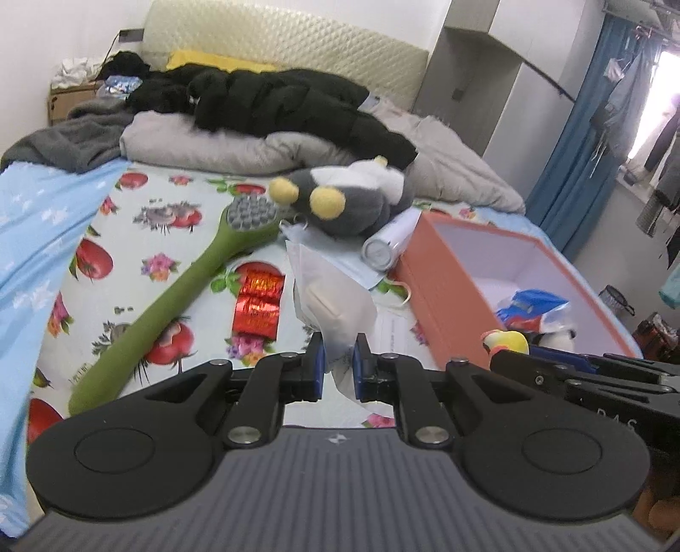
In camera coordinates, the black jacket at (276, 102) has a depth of 69.8 centimetres.
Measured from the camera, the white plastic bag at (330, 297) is 15.2 centimetres away.
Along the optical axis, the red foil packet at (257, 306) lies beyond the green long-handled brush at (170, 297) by 5.8 centimetres.
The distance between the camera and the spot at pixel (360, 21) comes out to 159.2 centimetres.
